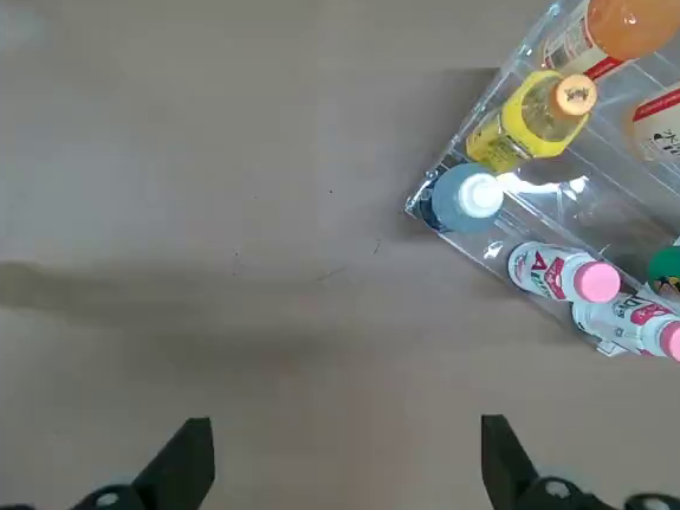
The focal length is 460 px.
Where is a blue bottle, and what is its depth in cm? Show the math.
Location: (462, 202)
Edges: (461, 165), (461, 231)
Size in pixels = 231 - 165 = 66 px
Real size ≈ 6.4 cm
Depth = focal length · real size / size in pixels = 460 · 6.4 / 66 = 44.6 cm
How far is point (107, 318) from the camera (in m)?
0.632
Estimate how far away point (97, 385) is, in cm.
63.9
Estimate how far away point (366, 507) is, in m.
0.660
